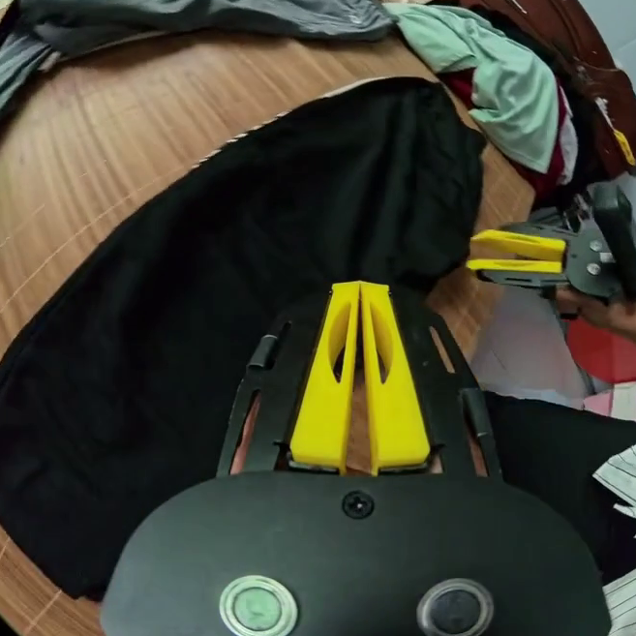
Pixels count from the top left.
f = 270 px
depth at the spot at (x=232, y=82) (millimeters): 211
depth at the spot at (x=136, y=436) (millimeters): 145
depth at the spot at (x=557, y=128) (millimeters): 345
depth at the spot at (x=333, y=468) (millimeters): 63
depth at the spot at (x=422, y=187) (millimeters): 261
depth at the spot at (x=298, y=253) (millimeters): 203
